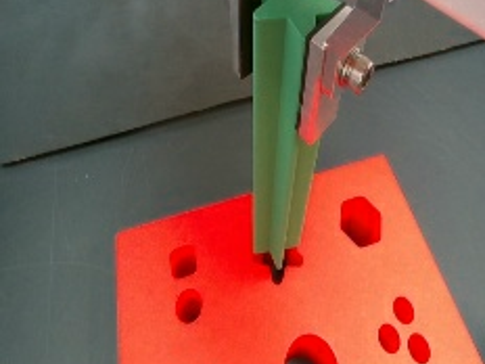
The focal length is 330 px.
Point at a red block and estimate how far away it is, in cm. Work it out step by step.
Pixel: (368, 302)
Edges: (118, 288), (446, 288)
Size in the image = 446 - 118 = 328 px
Real size: about 23.5 cm
Depth = focal length * real size / size in the image = 330 * 23.5 / 328 = 23.6 cm
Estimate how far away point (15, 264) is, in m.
0.280
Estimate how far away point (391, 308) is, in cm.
23.0
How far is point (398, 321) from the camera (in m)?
0.226
